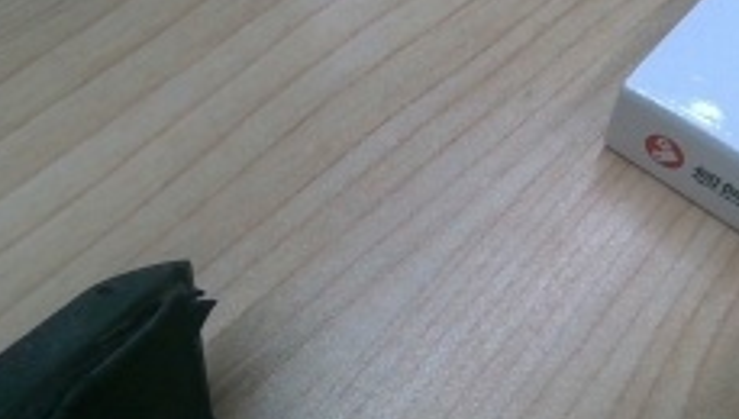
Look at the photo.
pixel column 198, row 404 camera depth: 8.8 cm
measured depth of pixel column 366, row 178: 11.6 cm
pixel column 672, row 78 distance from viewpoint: 9.9 cm
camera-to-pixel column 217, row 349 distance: 10.5 cm
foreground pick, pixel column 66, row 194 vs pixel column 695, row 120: pixel column 695, row 120
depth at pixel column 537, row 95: 12.0 cm
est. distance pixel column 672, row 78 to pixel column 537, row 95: 2.6 cm
